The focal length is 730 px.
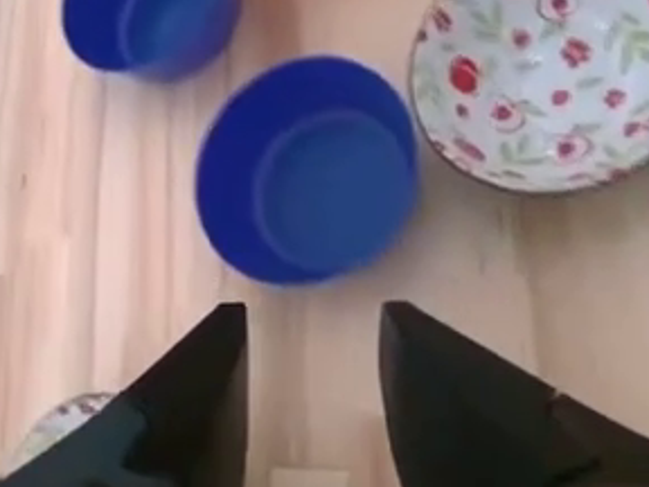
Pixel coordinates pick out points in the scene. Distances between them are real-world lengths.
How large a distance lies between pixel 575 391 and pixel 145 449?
0.998ft

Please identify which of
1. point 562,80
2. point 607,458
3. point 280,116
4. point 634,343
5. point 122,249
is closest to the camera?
point 607,458

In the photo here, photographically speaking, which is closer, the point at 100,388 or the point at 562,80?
the point at 562,80

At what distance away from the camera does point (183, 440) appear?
6.5 cm

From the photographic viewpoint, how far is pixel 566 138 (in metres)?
0.352

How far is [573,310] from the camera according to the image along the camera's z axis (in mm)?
344

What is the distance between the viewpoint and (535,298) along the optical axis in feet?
1.150

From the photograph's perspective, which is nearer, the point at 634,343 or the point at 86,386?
the point at 634,343

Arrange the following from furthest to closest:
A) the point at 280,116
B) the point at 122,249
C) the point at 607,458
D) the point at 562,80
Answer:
the point at 122,249 → the point at 280,116 → the point at 562,80 → the point at 607,458

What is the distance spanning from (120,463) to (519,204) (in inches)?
12.75

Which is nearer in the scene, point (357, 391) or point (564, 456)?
point (564, 456)

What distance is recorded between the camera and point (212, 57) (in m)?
0.442

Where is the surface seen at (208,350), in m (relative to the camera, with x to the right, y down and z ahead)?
(-0.014, 0.013, 0.087)

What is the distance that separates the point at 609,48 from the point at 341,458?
0.763 ft

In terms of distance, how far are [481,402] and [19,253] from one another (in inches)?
17.83

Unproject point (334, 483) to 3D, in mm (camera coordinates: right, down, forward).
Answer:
(4, 117, 364)

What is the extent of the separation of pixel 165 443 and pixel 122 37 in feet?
1.495

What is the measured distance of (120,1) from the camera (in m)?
0.474

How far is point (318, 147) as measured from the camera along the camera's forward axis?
0.406 meters

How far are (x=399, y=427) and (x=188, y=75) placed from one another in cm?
38.3

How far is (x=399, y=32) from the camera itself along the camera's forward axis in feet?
1.333

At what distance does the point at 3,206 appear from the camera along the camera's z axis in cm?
48.6

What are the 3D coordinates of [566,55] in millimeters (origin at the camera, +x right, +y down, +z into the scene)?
(115, -90, 359)
